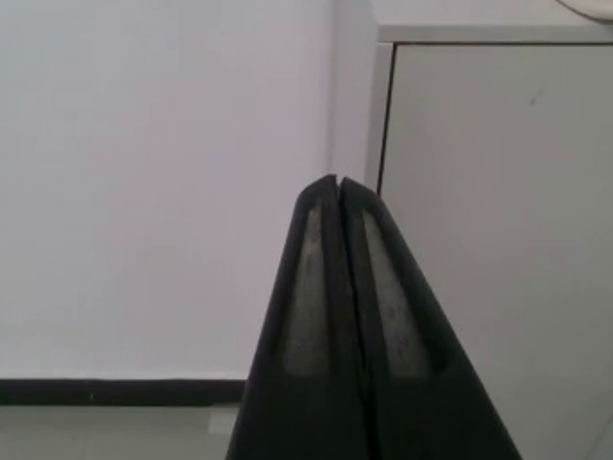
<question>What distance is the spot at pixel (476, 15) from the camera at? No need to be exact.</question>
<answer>11 inches.</answer>
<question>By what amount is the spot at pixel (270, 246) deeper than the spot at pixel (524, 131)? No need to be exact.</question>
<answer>14 inches.</answer>
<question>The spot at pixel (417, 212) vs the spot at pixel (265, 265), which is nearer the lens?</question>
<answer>The spot at pixel (417, 212).</answer>
